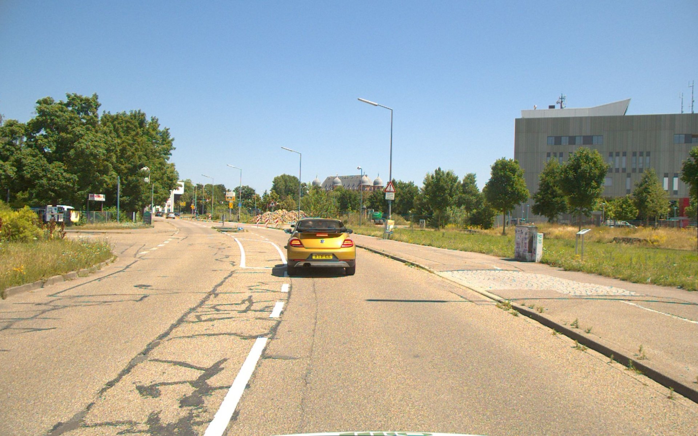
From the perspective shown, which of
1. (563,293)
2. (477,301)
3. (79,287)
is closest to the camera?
(477,301)

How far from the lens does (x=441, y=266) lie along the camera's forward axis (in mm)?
17527

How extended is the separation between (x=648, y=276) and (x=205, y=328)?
35.4 ft

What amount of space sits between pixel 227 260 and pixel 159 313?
34.0 feet

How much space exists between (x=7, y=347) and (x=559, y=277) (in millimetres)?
12317

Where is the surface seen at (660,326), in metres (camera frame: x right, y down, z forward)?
(4.11, 1.44, 7.90)

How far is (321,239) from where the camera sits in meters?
14.4

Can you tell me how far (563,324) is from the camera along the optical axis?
8.20m

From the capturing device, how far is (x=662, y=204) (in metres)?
69.5

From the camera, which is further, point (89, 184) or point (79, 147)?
point (89, 184)

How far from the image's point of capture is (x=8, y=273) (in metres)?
11.9

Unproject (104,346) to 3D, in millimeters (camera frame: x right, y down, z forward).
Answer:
(-3025, 1528, 7109)

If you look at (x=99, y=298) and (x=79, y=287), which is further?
(x=79, y=287)

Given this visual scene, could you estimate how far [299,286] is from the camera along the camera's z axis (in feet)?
43.4

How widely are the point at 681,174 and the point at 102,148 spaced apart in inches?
1509

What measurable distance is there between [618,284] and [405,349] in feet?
27.7

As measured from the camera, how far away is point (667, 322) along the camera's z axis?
813 centimetres

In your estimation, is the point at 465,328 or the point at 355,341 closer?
the point at 355,341

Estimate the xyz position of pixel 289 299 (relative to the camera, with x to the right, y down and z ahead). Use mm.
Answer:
(-1229, 1531, 11047)

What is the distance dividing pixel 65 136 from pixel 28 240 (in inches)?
905

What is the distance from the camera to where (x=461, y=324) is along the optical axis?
8542 mm

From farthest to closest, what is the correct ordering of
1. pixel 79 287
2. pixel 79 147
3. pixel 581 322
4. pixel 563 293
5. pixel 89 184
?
pixel 89 184
pixel 79 147
pixel 79 287
pixel 563 293
pixel 581 322

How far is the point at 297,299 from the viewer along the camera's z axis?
11.0 m
